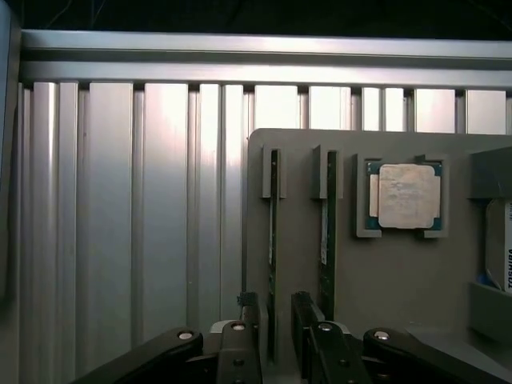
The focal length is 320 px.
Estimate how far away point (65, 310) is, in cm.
22.4
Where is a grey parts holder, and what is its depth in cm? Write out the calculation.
Pixel: (398, 279)
Endpoints: (247, 251), (479, 258)
Size in pixels = √((479 - 247)² + (258 - 251)²) = 232 px
Actual size ≈ 16.8 cm
Distance from the camera = focal length × actual size / size in pixels = 320 × 16.8 / 232 = 23.2 cm
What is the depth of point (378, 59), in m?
0.234
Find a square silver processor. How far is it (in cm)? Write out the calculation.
Pixel: (410, 187)
Endpoints: (408, 164), (408, 228)
Size in pixels = 228 - 164 = 64 px
Actual size ≈ 4.3 cm
Distance from the camera = focal length × actual size / size in pixels = 320 × 4.3 / 64 = 21.5 cm
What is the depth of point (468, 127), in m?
0.234
